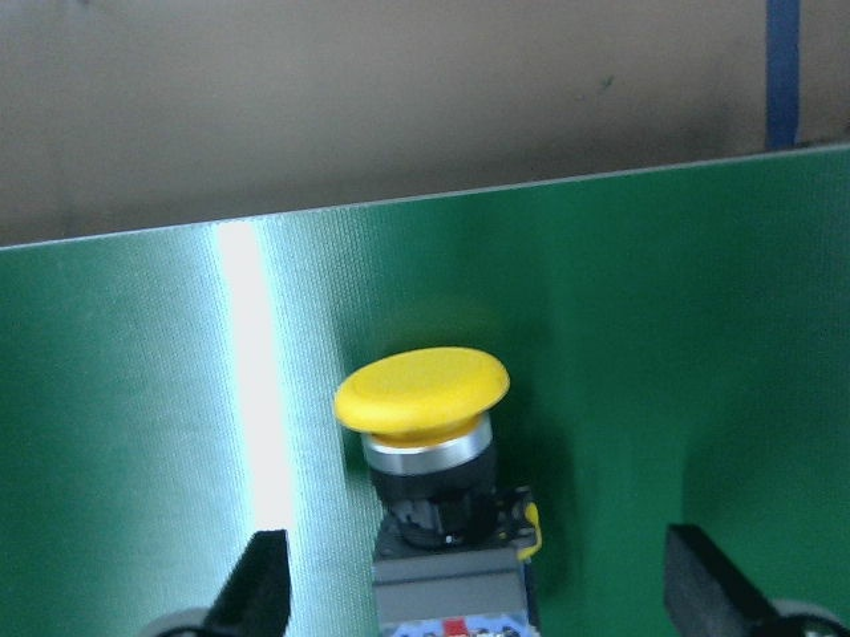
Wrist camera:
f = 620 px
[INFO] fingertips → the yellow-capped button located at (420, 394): 2 in.
